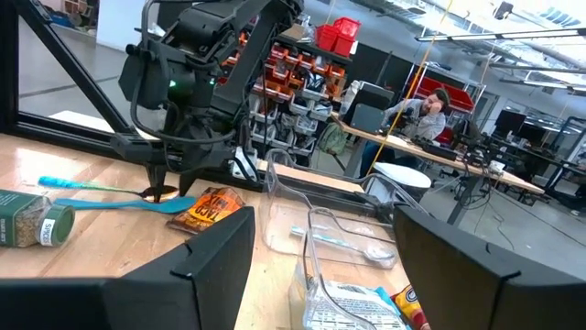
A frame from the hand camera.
If this photo were rotated a quarter turn counterclockwise, would the dark-lidded jar at pixel <35, 221> end up below or above the orange snack packet at pixel <218, 202>?
Answer:
below
If the true camera distance of the orange snack packet at pixel <218, 202> were mistakenly recorded as the distance of the dark-lidded jar at pixel <35, 221>, would the recorded value for the dark-lidded jar at pixel <35, 221> be too low or too high?
Answer:
too high
Swiping the dark-lidded jar at pixel <35, 221> away from the gripper: left or right, from the camera's view?
Answer:
left
